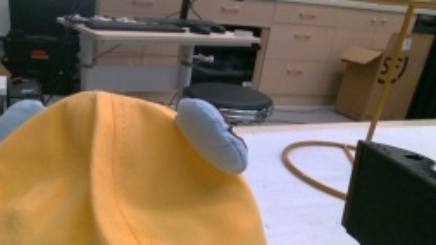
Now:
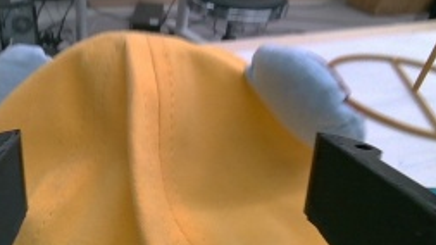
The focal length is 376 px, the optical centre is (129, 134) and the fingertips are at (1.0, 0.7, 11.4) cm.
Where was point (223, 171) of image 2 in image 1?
[159, 185]
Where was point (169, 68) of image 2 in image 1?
[123, 112]
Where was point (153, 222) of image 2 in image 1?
[102, 207]
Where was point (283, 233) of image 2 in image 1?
[200, 230]
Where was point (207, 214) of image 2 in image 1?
[144, 212]
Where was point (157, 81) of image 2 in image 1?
[114, 120]
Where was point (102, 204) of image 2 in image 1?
[71, 201]
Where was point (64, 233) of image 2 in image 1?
[42, 219]
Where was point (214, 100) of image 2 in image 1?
[154, 136]
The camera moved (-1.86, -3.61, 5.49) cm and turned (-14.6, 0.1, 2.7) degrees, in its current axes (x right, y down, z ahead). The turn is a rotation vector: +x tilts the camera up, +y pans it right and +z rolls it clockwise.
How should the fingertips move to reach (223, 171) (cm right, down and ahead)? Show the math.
In image 1: (159, 185)
Lens distortion: small
Without the rotation = (159, 185) rotated by (14.6, -0.1, -2.7) degrees = (158, 87)
Shift in y = 87 - 171 = -84 px
Pixels from centre = 87 - 134 = -47 px
Depth = (focal length * move down - pixels from centre * move ahead) / shift = (376 * (-3.61) - (-47) * 5.49) / (-84) = (-1357.36 - (-258.03)) / (-84) = -1099.33 / (-84) = 13.1 cm
Right of the camera = (x - centre x) * depth / focal length = (223 - 129) * 13.1 / 376 = 3.3 cm
Down from the camera = (y - centre y) * depth / focal length = (171 - 134) * 13.1 / 376 = 1.3 cm
Offset = (right, down, depth) - fingertips = (3.3, 1.3, 13.1) - (1.0, 0.7, 11.4) = (2.3, 0.6, 1.7) cm
Between the fingers? no
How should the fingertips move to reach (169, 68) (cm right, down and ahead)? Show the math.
In image 1: (123, 112)
Lens distortion: small
Without the rotation = (123, 112) rotated by (14.6, -0.1, -2.7) degrees = (119, 13)
Shift in y = 13 - 68 = -55 px
Pixels from centre = 13 - 134 = -121 px
Depth = (focal length * move down - pixels from centre * move ahead) / shift = (376 * (-3.61) - (-121) * 5.49) / (-55) = (-1357.36 - (-664.29)) / (-55) = -693.07 / (-55) = 12.6 cm
Right of the camera = (x - centre x) * depth / focal length = (169 - 129) * 12.6 / 376 = 1.3 cm
Down from the camera = (y - centre y) * depth / focal length = (68 - 134) * 12.6 / 376 = -2.2 cm
Offset = (right, down, depth) - fingertips = (1.3, -2.2, 12.6) - (1.0, 0.7, 11.4) = (0.3, -2.9, 1.2) cm
Between the fingers? no
